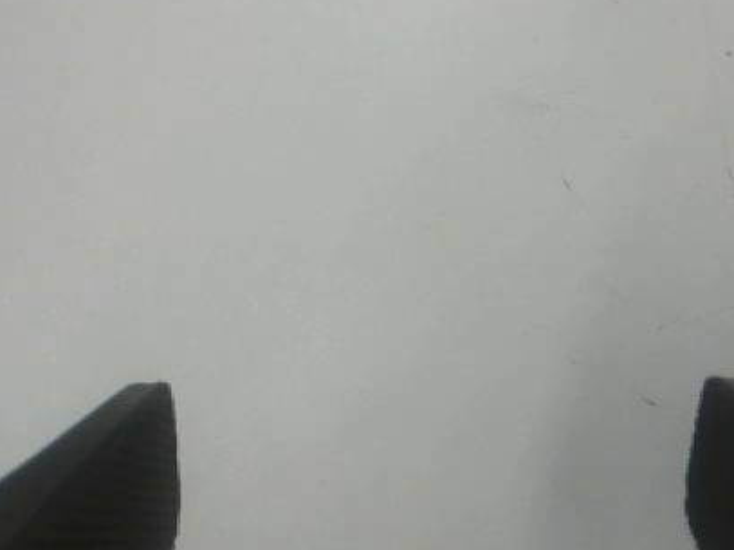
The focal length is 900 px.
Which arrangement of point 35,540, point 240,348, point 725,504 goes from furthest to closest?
point 240,348 > point 725,504 > point 35,540

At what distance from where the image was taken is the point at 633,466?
0.307 m

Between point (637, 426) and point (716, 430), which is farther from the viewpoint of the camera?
point (637, 426)

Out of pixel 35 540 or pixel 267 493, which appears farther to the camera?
pixel 267 493

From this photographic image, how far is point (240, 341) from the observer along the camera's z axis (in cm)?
33.8

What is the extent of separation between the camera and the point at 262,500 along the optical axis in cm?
32.9

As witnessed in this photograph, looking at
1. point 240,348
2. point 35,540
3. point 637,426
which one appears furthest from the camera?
point 240,348

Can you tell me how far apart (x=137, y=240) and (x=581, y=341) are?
0.171m

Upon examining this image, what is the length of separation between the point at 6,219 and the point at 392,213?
152 millimetres

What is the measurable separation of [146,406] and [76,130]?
0.908 feet

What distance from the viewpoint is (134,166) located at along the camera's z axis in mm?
356

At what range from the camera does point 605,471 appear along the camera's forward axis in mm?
309

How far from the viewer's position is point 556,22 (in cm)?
33.3

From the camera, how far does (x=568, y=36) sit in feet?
1.086

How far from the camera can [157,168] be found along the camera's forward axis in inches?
13.95

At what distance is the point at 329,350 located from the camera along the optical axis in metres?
0.332

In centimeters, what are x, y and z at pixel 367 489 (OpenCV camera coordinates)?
(0.0, 7.5, 32.3)

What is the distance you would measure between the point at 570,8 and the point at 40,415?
25.0 cm

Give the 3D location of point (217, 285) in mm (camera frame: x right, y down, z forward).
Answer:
(-56, 4, 343)

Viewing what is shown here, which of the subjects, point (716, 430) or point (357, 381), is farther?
point (357, 381)

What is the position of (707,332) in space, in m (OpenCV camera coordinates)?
(0.118, 0.020, 0.309)

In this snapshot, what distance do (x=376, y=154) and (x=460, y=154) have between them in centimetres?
3.2

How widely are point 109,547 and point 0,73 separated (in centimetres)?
31.6
